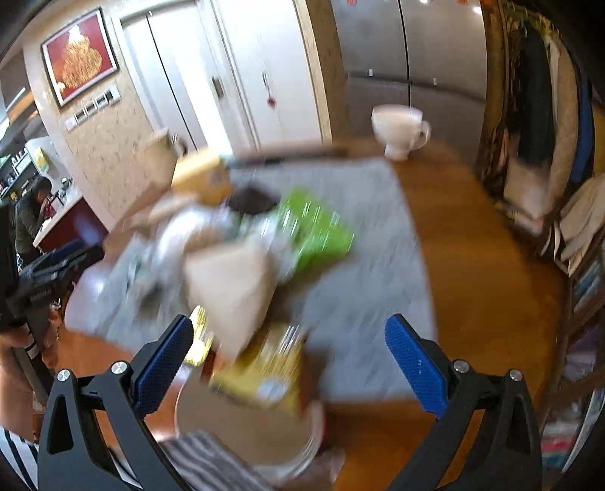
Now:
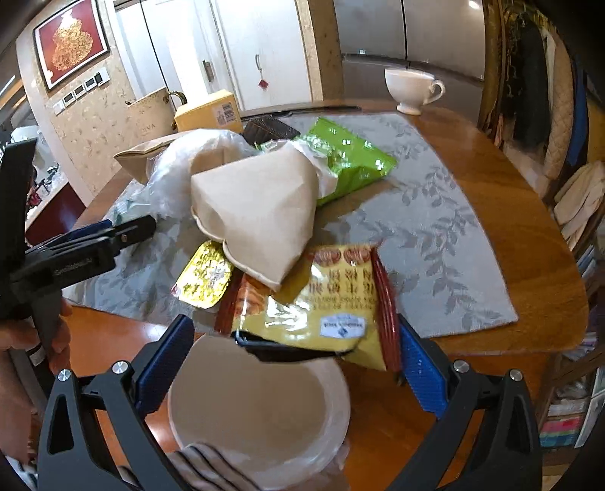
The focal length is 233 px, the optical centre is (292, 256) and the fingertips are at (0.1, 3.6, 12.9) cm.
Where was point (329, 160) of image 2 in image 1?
[294, 242]
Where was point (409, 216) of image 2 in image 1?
[359, 292]
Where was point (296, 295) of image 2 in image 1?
[249, 362]
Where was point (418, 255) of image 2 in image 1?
[355, 330]
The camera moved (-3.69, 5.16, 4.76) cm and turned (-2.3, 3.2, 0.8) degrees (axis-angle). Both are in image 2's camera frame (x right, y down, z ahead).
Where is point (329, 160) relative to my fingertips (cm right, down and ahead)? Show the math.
Same point in image 1: (294, 242)
Lens distortion: too large to triangulate
Estimated depth ~ 16.6 cm
Right of the camera ~ 2.8 cm
Down from the camera ~ -7.3 cm
From the fingertips = (right, down, depth) - fingertips = (2.8, -7.3, 16.6) - (0.1, 3.6, 12.9) = (2.7, -10.9, 3.7) cm
Between the fingers? no
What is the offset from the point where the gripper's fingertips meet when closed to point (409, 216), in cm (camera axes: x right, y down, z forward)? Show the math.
Same point in image 1: (359, 292)
Lens distortion: too large to triangulate
Estimated depth ~ 15.0 cm
Right of the camera ~ 8.3 cm
Down from the camera ~ -2.8 cm
From the fingertips = (right, down, depth) - fingertips = (8.3, -2.8, 15.0) - (0.1, 3.6, 12.9) = (8.2, -6.4, 2.1) cm
Between the fingers? no
